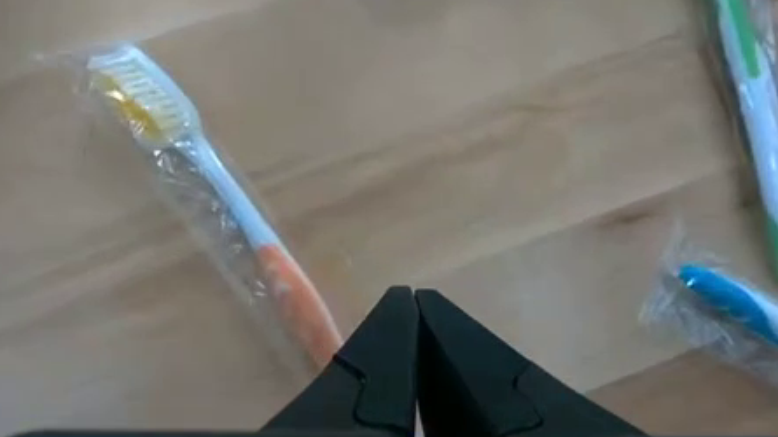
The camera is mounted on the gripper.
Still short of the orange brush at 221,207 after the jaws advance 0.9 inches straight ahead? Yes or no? Yes
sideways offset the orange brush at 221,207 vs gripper Left 46 millimetres
